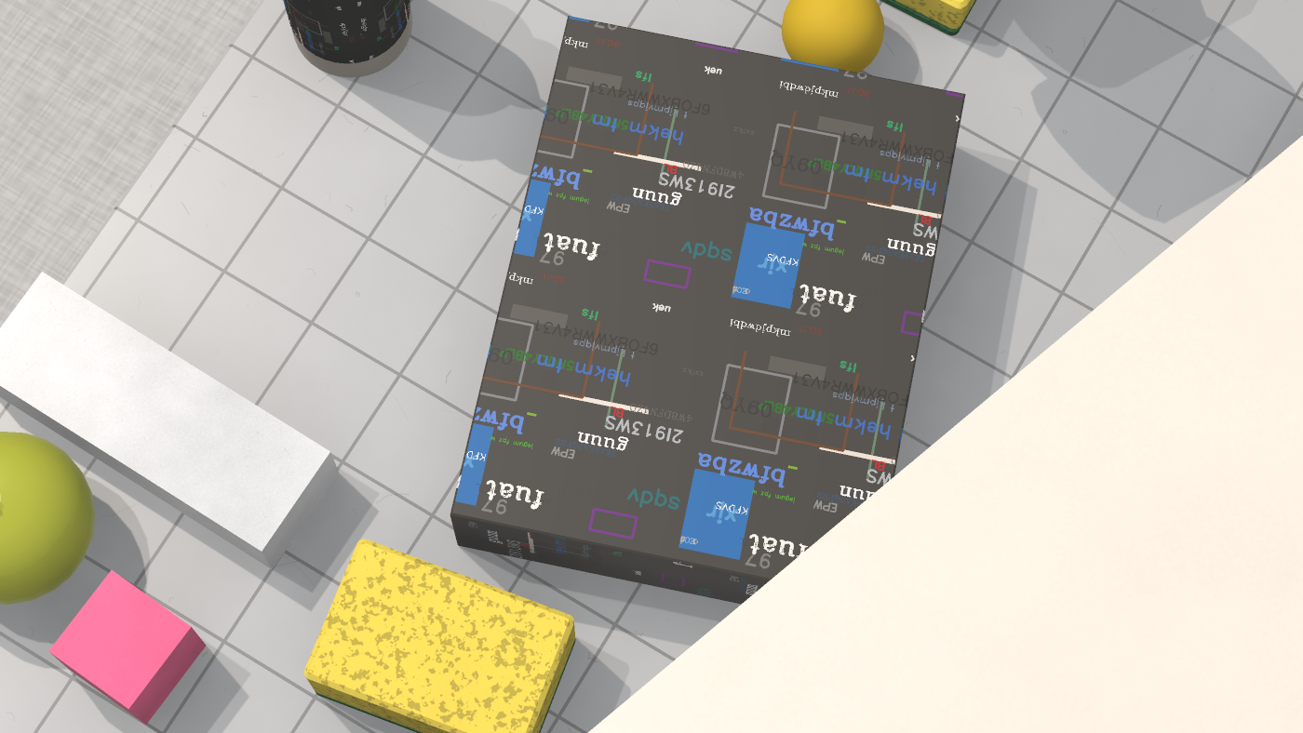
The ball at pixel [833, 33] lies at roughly 107.1 cm from the camera.
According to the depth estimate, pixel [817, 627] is 41.9 cm from the camera.
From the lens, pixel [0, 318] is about 177.7 cm away.
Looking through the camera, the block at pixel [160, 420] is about 102.6 cm away.
